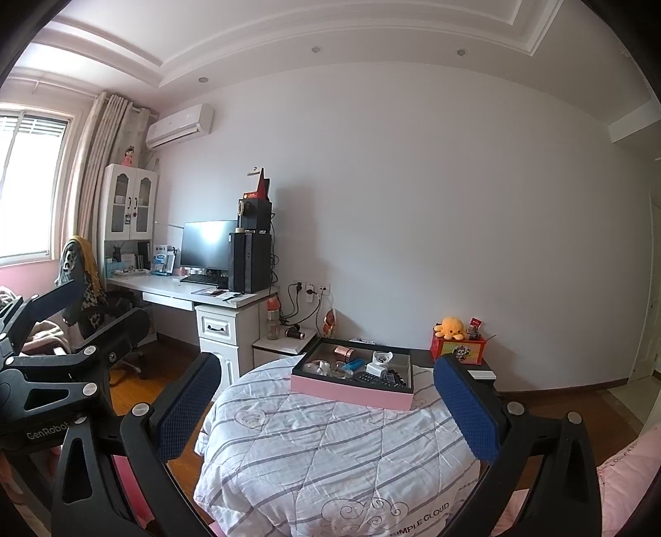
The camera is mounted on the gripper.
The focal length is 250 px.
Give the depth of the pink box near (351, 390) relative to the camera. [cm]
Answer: The depth is 52.3cm.
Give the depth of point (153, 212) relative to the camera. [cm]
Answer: The depth is 208.9cm.
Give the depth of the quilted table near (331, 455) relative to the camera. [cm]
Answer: The depth is 35.9cm.
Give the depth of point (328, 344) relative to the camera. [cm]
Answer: The depth is 76.7cm.
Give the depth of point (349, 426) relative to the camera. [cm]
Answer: The depth is 44.2cm.
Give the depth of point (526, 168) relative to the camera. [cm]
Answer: The depth is 128.3cm.
